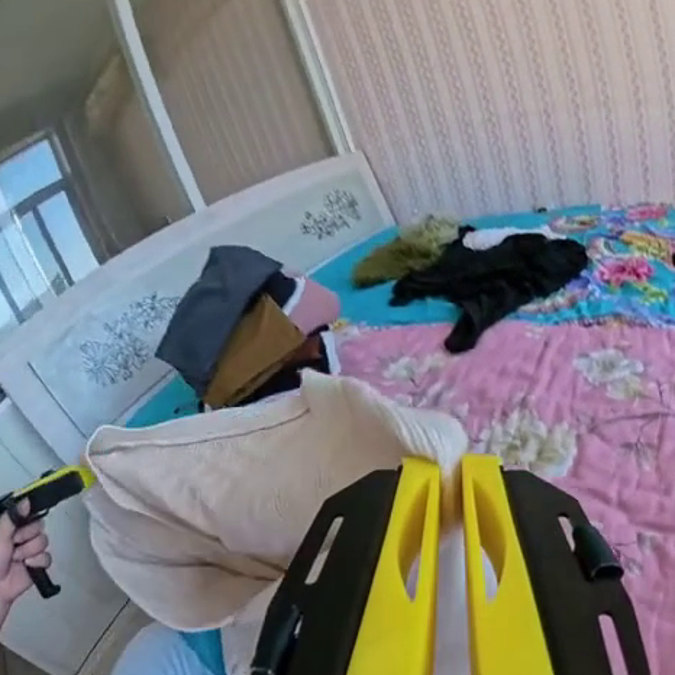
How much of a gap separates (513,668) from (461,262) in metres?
1.30

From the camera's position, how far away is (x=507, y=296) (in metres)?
0.96

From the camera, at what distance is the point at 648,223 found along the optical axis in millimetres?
1157

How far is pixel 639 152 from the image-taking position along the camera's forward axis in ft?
4.28

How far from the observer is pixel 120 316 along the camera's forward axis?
1.40m

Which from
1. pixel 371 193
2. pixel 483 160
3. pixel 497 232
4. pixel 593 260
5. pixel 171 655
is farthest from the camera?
pixel 371 193

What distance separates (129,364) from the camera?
139.7cm

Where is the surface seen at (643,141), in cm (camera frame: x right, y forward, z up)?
(111.0, 127.6, 88.3)

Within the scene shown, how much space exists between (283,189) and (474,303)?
1173 millimetres

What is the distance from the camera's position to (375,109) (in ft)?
6.50

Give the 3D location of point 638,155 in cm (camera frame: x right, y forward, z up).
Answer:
(111.1, 131.6, 82.9)

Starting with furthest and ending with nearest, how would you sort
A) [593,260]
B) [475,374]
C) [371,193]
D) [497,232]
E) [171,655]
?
[371,193], [497,232], [593,260], [475,374], [171,655]

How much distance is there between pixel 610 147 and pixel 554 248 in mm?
859

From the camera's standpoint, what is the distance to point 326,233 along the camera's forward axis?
6.396 feet

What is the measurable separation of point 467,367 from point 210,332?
1.761 feet

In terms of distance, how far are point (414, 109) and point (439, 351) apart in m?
1.49

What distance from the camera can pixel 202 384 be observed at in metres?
0.86

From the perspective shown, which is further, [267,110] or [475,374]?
[267,110]

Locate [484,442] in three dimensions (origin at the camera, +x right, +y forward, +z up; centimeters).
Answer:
(23.0, 60.1, -16.1)

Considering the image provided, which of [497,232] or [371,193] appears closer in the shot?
[497,232]

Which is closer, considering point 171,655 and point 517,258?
point 171,655

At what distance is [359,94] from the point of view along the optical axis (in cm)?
198.6

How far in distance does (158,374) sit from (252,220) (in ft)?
2.34
